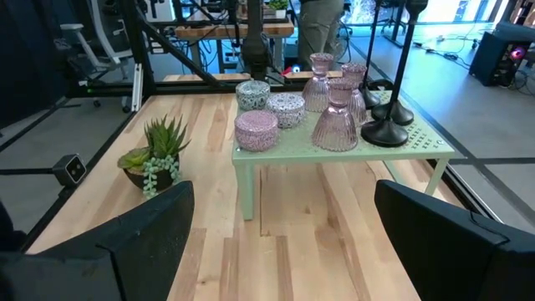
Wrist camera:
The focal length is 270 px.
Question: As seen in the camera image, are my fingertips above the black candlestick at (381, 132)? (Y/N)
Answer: N

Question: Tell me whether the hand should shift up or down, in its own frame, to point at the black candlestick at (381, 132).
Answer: down

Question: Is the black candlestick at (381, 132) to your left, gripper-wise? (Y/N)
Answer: N

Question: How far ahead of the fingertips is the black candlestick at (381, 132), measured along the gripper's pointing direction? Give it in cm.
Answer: 29.0

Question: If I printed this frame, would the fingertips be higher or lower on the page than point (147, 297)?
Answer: higher

